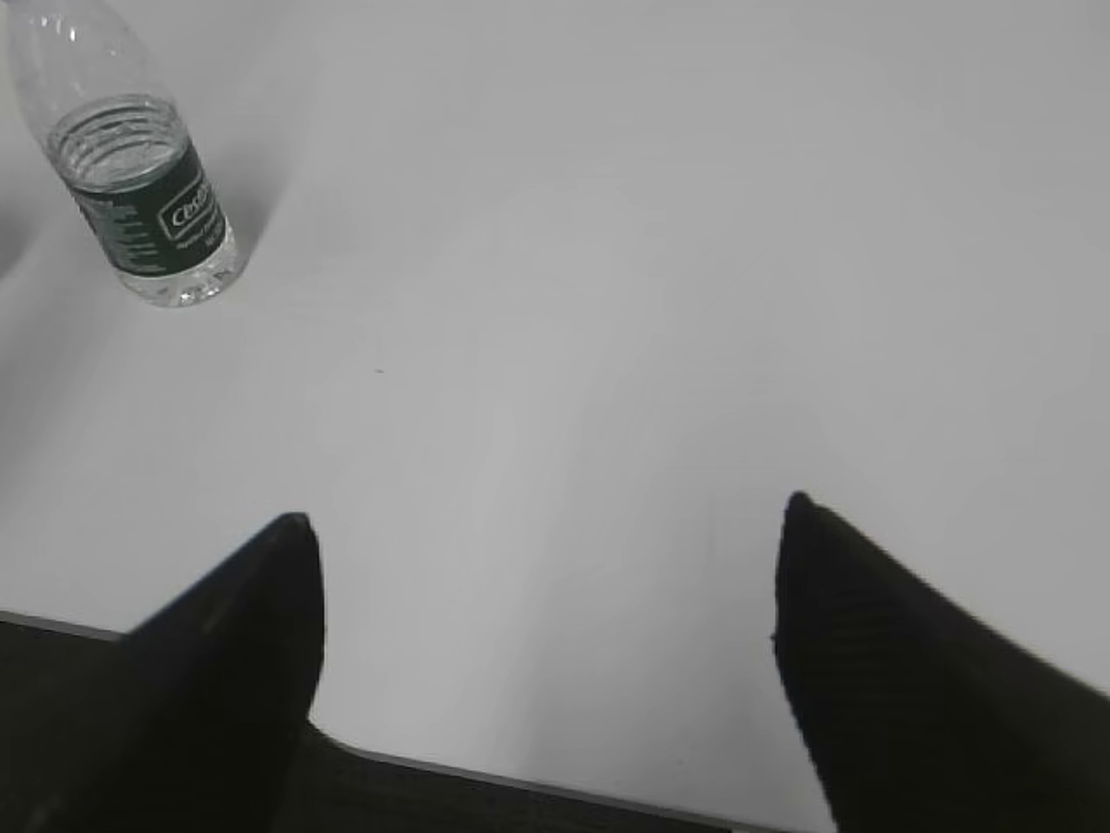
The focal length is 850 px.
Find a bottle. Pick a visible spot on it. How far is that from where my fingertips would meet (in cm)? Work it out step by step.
Where the fingertips would meet: at (550, 563), depth ≈ 12.1 cm
Bottle: at (101, 117), depth ≈ 35.0 cm
Forward = object depth - fingertip depth = 35.0 - 12.1 = 22.9 cm
Right of the fingertips ≈ -18.5 cm
Down from the fingertips ≈ -13.5 cm
Distance = √(forward² + right² + down²) = √(22.9² + (-18.5)² + (-13.5)²) = 32.4 cm
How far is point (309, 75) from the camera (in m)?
0.54
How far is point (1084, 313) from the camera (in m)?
0.42
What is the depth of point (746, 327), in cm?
42.0
